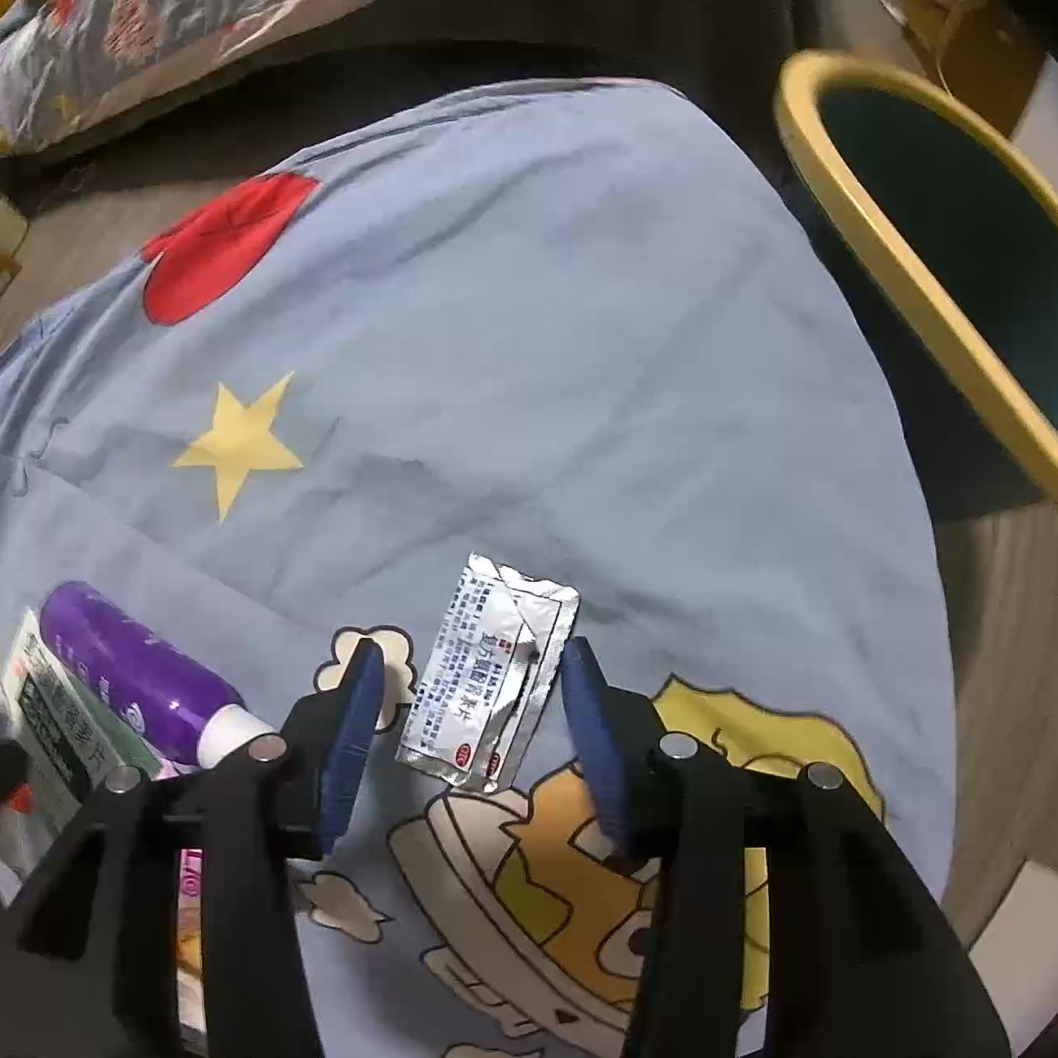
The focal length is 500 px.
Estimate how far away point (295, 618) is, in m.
0.14
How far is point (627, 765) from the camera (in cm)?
7.1
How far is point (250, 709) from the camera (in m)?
0.14
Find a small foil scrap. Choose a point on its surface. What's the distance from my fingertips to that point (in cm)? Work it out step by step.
Where the fingertips would meet: pixel (477, 671), depth ≈ 12.9 cm
Small foil scrap: pixel (490, 670), depth ≈ 12.3 cm
Forward = object depth - fingertip depth = 12.3 - 12.9 = -0.6 cm
Right of the fingertips ≈ 0.3 cm
Down from the fingertips ≈ -0.2 cm
Distance = √(forward² + right² + down²) = √((-0.6)² + 0.3² + (-0.2)²) = 0.7 cm
